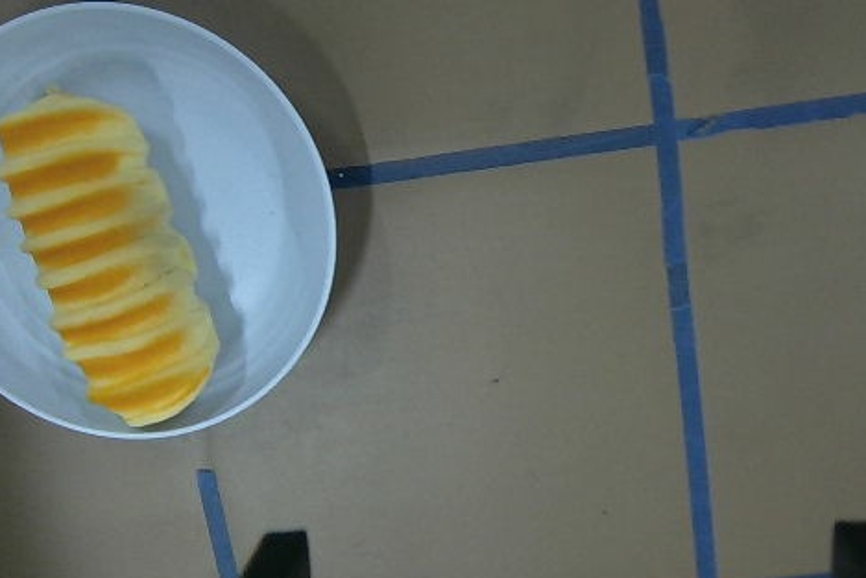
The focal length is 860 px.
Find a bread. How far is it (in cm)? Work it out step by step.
Pixel: (89, 204)
Edge pixels: (47, 94), (172, 414)
Apparent size = sqrt((172 - 47)**2 + (414 - 94)**2) = 344 px
Real size ~ 15.1 cm
Distance = focal length * real size / apparent size = 860 * 15.1 / 344 = 37.8 cm
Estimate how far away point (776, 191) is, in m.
0.400
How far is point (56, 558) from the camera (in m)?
0.453
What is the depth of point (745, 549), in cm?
43.8
